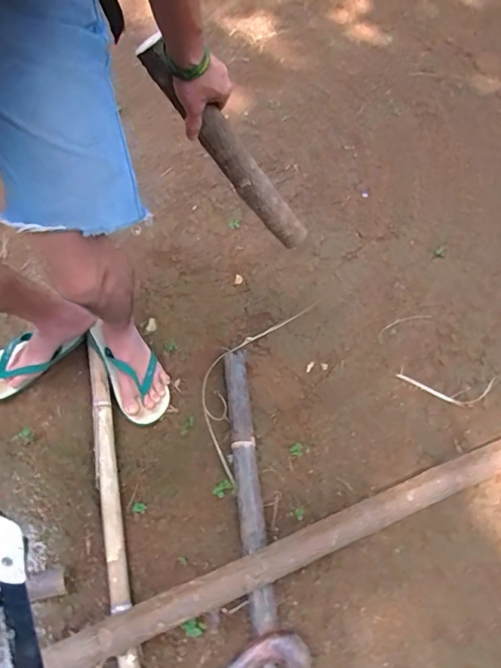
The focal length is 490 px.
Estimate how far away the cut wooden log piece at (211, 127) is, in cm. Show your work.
Edge pixels: (145, 41), (297, 245)
True size ≈ 39.7 cm
Apparent size = √((297 − 145)² + (245 − 41)²) = 254 px
Depth = focal length × true size / apparent size = 490 × 39.7 / 254 = 76.6 cm
